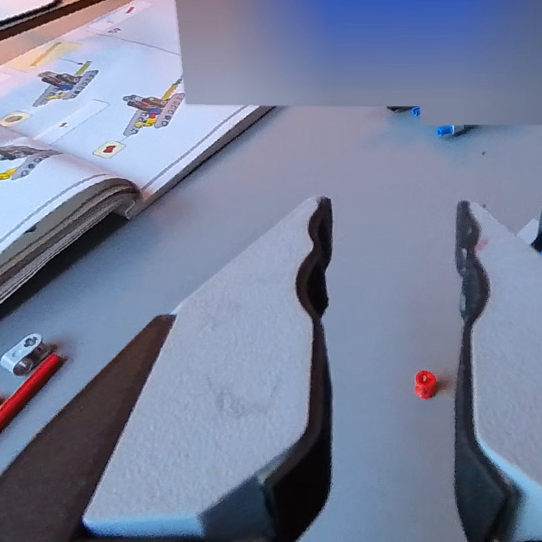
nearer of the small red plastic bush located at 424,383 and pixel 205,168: The small red plastic bush located at 424,383
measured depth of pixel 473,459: 0.068 meters
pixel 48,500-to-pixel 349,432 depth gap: 0.118 meters
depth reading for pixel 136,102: 0.362 meters
